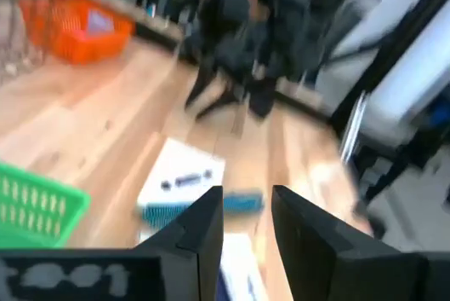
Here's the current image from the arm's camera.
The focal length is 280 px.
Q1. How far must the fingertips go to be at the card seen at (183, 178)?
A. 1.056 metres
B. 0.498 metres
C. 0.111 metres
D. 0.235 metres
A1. D

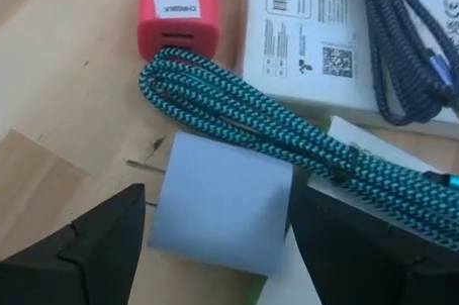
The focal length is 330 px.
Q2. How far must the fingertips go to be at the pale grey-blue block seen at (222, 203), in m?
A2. 0.005 metres.

